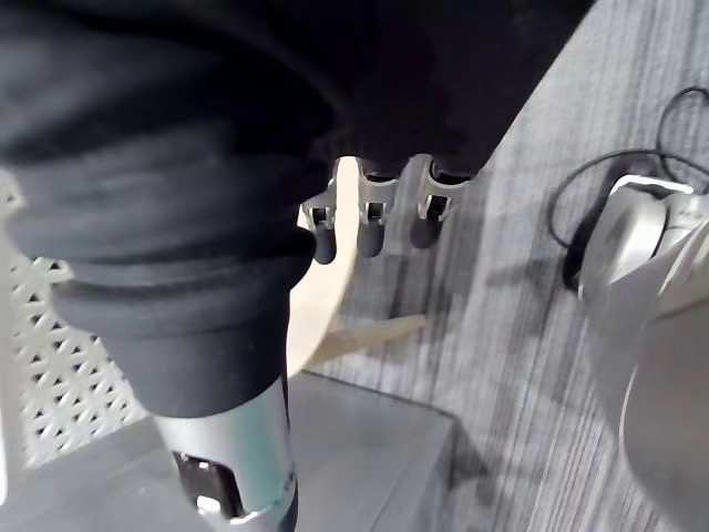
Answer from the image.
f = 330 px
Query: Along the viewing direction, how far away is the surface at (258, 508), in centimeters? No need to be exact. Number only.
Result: 8
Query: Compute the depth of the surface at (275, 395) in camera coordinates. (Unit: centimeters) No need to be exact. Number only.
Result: 7
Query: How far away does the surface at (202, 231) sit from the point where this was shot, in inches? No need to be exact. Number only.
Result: 2
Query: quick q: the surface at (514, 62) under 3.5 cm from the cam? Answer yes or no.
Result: no
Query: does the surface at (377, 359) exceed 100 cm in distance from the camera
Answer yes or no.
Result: no
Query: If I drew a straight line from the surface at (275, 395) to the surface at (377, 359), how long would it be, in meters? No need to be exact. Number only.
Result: 0.63
